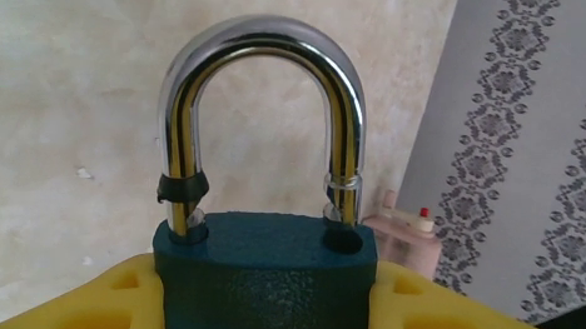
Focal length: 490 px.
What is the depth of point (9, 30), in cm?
21.4
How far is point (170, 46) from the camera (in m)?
0.288
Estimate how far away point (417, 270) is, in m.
0.538
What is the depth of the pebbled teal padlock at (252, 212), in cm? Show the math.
Physical size ≈ 3.0 cm
Opposite edges: (169, 212), (357, 212)
Size in the image = 357 − 169 = 188 px
Distance from the camera = focal length × physical size ÷ size in the image = 490 × 3.0 ÷ 188 = 7.8 cm
